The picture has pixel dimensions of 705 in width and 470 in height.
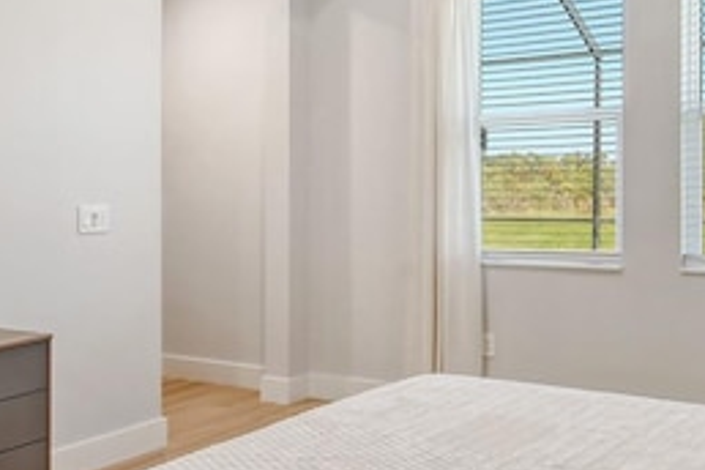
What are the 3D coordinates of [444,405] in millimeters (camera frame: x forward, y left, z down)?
(2400, -229, 430)

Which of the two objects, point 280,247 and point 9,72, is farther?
point 280,247

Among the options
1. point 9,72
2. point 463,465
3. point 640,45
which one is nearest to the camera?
point 463,465

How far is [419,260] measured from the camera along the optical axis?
464 centimetres

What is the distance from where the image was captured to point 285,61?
16.3 feet

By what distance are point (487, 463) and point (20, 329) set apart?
7.41ft

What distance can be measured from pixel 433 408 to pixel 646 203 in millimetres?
2167

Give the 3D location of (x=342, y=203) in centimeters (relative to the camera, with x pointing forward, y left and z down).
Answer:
(501, 6, -17)

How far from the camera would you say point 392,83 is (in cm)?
481

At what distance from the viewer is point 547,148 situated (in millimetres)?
4481

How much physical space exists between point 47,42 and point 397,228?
199 cm

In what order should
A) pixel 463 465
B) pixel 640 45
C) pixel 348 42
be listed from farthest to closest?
1. pixel 348 42
2. pixel 640 45
3. pixel 463 465

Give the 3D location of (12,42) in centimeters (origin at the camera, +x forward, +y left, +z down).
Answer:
(349, 130, -73)

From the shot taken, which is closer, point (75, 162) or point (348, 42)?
point (75, 162)

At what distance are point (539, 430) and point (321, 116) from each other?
3125 millimetres

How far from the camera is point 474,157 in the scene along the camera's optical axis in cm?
452

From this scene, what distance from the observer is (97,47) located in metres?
3.84

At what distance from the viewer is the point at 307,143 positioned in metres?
5.10

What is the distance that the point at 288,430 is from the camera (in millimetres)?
2154

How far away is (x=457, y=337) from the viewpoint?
458 centimetres

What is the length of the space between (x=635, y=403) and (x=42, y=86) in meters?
2.48

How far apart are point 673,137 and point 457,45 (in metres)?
1.10

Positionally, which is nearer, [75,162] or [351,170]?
[75,162]
